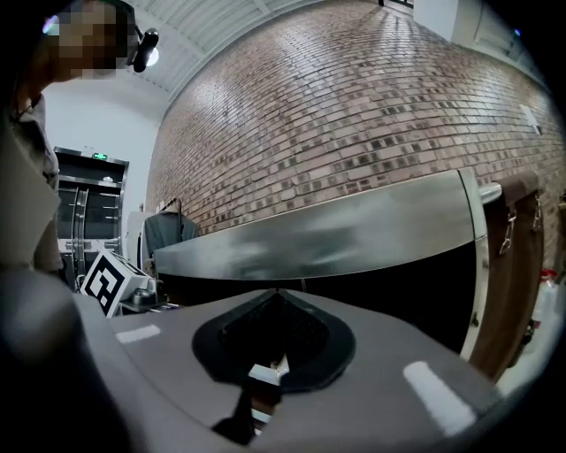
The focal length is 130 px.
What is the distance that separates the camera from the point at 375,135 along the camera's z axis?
0.501m

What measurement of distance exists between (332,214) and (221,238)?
0.545ft

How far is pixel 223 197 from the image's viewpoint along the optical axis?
934mm

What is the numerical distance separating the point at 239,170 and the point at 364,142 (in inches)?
30.72

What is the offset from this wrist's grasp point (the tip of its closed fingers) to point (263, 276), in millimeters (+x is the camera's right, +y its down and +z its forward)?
(-16, 13, 60)

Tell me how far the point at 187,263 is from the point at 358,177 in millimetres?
706

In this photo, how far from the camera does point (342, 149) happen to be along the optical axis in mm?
578

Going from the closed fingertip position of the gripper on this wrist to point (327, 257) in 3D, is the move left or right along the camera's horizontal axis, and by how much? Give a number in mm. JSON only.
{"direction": "right", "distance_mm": 57}

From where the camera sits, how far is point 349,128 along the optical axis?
1.826ft

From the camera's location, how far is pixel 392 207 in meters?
0.110

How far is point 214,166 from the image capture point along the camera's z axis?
3.290 feet

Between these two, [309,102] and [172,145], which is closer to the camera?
[309,102]

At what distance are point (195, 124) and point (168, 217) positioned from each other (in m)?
1.326

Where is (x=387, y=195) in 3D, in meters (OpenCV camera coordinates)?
(0.107, -0.031, 0.112)

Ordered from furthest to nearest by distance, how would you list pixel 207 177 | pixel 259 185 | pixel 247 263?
pixel 207 177, pixel 259 185, pixel 247 263

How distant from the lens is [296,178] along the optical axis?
686mm

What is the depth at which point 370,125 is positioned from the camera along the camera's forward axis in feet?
1.662

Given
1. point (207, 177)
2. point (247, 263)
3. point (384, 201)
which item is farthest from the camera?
point (207, 177)

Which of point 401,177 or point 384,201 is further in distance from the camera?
point 401,177

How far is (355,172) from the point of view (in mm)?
553

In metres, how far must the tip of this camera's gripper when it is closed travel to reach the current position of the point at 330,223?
0.086

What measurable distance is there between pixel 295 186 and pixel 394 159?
507mm

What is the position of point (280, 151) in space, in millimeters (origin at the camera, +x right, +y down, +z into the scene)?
(0, -437, 732)

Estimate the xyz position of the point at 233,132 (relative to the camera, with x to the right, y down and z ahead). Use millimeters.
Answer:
(-390, -760, 926)

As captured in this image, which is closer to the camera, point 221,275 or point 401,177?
point 221,275

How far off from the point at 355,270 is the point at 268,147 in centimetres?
85.6

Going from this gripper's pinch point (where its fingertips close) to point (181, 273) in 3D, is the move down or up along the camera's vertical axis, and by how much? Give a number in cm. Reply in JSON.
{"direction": "down", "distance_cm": 6.2}
